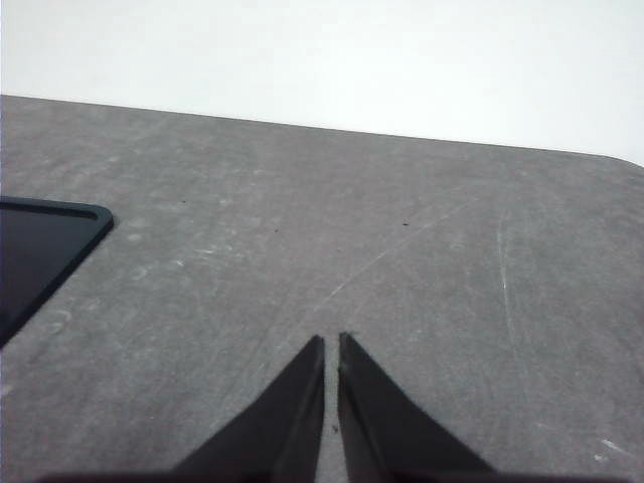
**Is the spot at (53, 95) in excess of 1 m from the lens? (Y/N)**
N

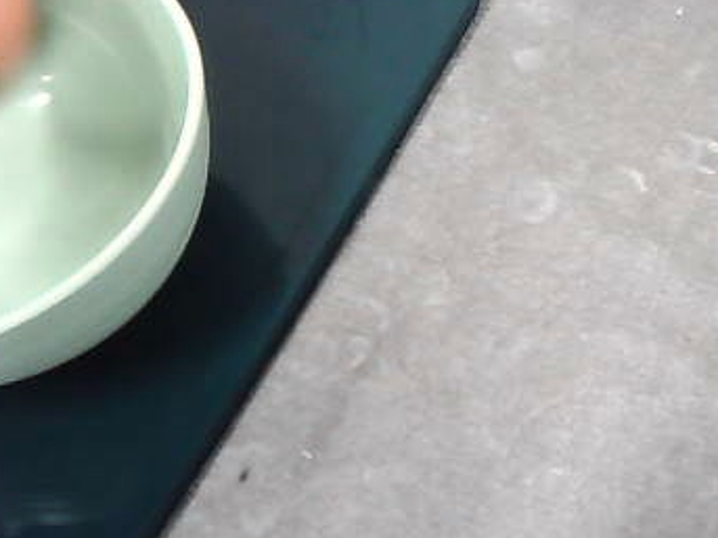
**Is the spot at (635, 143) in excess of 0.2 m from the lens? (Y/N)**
Y

